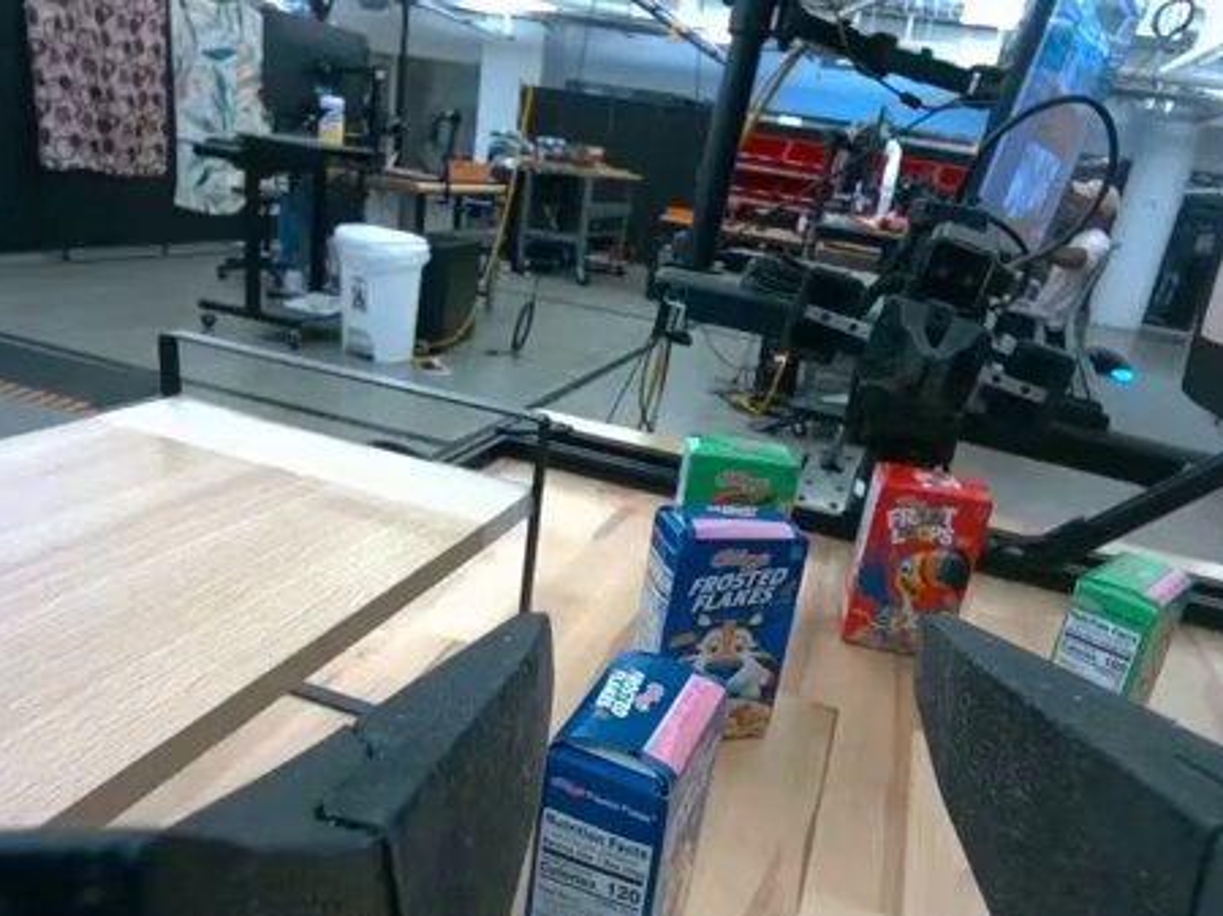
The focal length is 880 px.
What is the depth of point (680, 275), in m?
1.269
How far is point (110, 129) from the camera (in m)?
4.955
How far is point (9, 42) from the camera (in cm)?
446.7
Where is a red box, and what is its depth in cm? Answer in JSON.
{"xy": [930, 506], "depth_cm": 56.7}
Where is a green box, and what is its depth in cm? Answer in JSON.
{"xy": [737, 471], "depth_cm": 56.8}
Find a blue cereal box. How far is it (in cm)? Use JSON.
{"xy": [634, 746], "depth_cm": 26.4}
